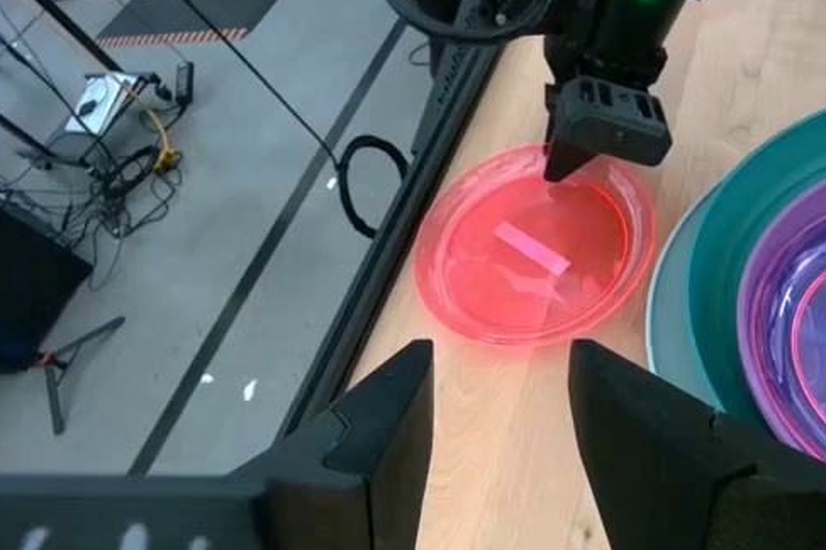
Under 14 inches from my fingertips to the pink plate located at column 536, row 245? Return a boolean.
True
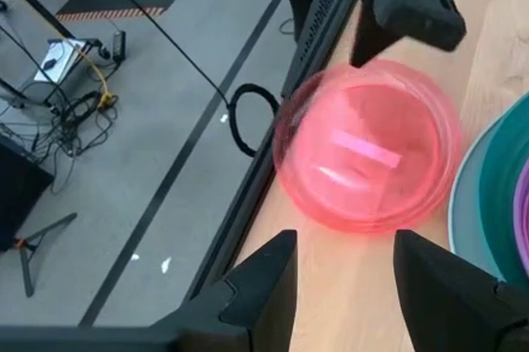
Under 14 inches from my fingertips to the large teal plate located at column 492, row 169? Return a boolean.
True
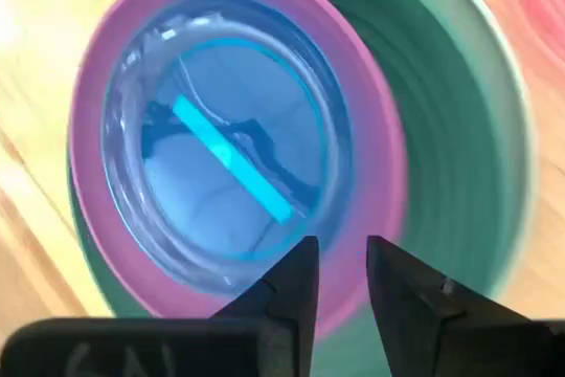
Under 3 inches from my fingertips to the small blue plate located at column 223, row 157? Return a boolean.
False
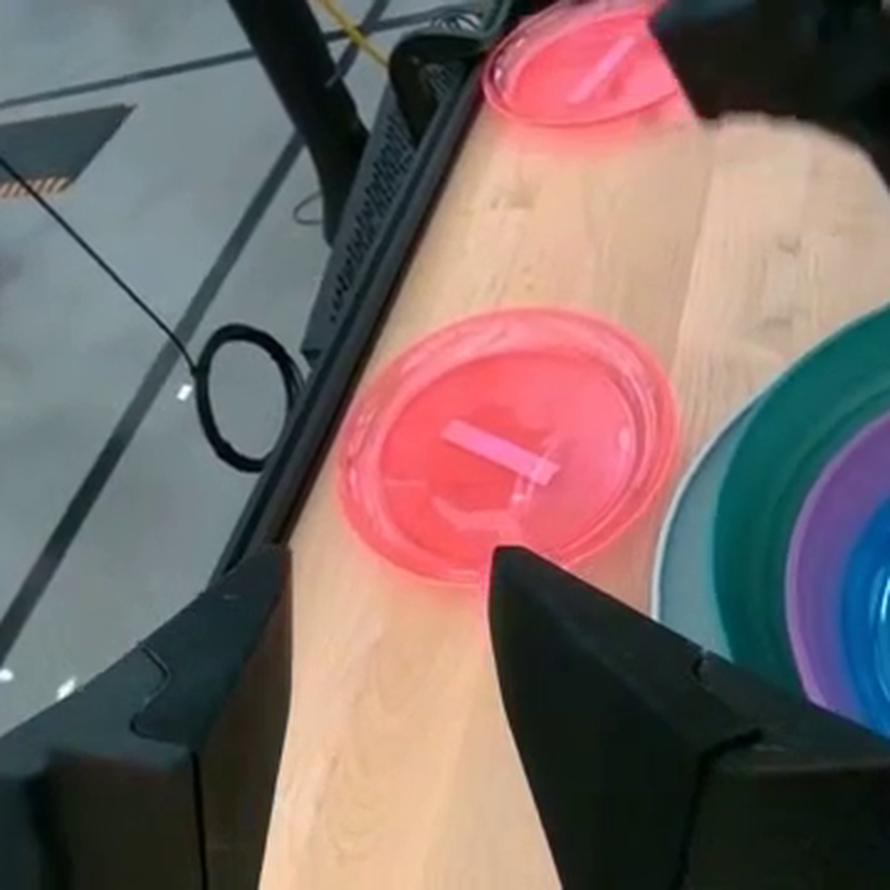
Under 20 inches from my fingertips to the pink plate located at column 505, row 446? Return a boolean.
True
